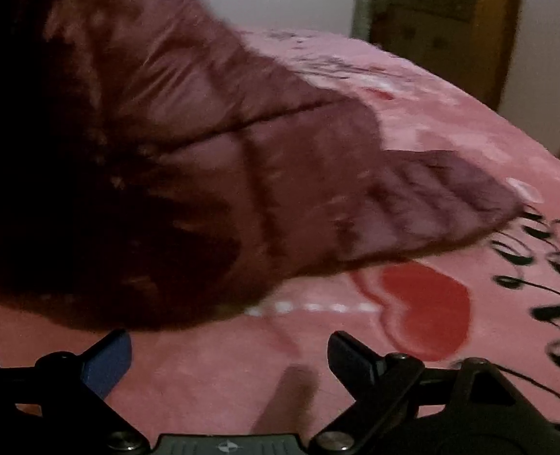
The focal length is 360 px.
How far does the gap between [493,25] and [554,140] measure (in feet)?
1.867

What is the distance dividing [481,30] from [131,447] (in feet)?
6.122

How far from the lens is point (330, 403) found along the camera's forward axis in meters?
0.153

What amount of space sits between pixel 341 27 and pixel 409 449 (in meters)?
2.681

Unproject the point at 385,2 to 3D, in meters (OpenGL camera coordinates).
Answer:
(0.749, 1.564, -2.097)

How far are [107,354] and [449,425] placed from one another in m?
0.094

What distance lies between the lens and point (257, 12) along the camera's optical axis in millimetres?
2174

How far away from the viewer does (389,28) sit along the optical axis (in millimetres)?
2158

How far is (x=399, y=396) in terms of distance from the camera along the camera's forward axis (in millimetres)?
73

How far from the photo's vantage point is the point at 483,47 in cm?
133.9

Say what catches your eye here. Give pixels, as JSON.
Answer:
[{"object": "jacket again", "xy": [135, 135]}]

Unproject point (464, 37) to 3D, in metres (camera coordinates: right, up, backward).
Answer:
(0.913, 0.949, -1.456)

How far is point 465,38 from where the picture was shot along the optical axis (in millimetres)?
1450

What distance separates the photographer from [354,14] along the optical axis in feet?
7.269

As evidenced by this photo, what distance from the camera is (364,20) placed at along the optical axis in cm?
223.8
